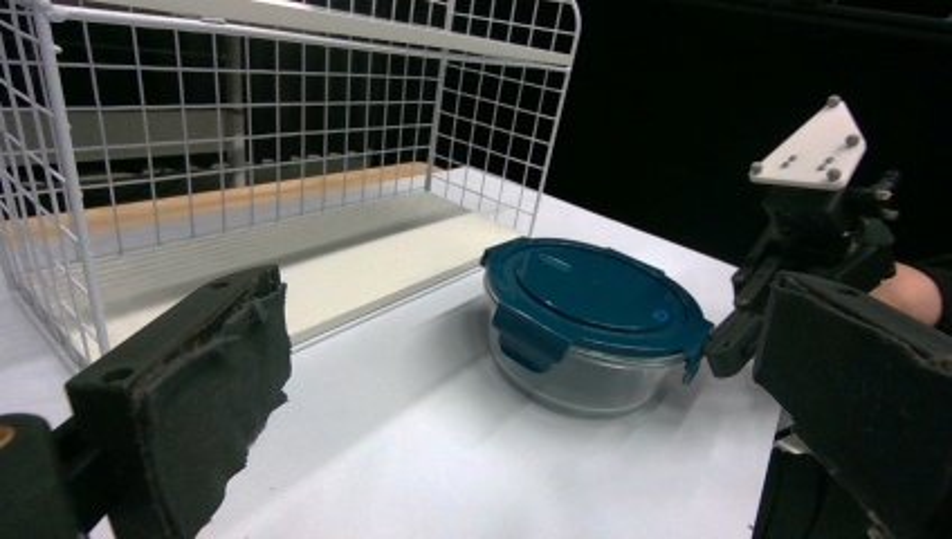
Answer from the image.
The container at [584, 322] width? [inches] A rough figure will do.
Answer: ~5 in
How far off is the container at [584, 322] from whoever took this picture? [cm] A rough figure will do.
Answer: ~29 cm
